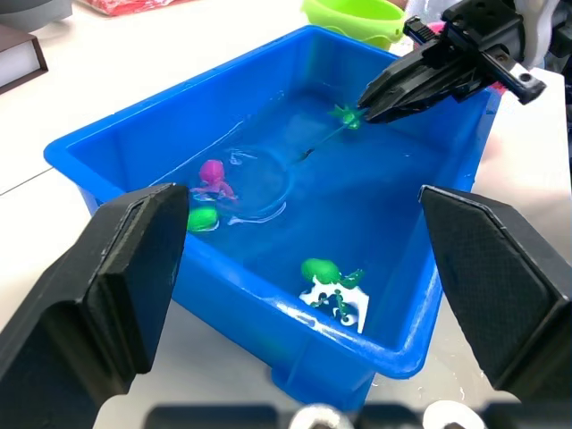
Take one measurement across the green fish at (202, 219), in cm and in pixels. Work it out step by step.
Physical size ≈ 1.5 cm
Opposite edges: (200, 207), (204, 231)
Size in the image = √((204 - 200)² + (231 - 207)²) = 24 px
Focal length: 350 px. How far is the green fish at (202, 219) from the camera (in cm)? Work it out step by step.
Depth = focal length · physical size / size in the image = 350 · 1.5 / 24 = 21.9 cm
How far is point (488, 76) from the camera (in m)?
0.216
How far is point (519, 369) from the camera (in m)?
0.063
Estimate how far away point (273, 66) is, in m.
0.306
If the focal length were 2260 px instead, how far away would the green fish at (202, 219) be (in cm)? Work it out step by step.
Depth = focal length · physical size / size in the image = 2260 · 1.5 / 24 = 141.2 cm
